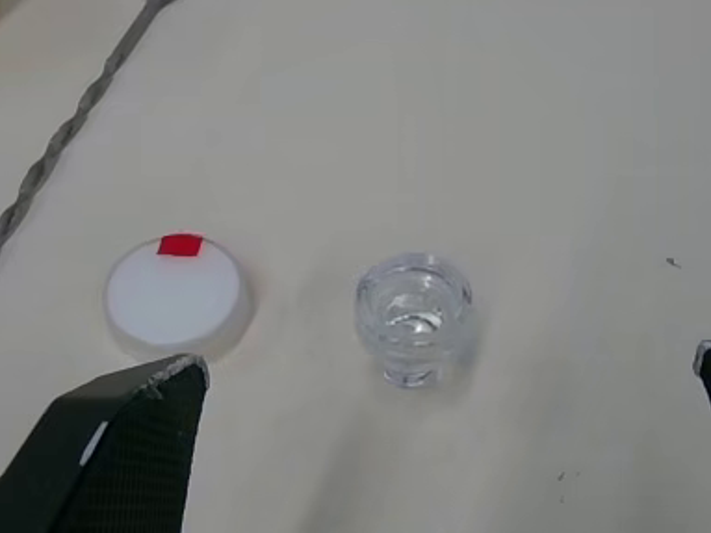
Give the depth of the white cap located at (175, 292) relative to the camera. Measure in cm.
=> ~19.0 centimetres
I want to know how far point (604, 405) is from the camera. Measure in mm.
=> ~177 millimetres
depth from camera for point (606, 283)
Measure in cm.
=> ~20.2 centimetres
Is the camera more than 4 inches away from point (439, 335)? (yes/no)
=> yes
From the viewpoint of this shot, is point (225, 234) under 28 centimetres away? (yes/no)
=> yes
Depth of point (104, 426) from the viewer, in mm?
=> ~70 millimetres
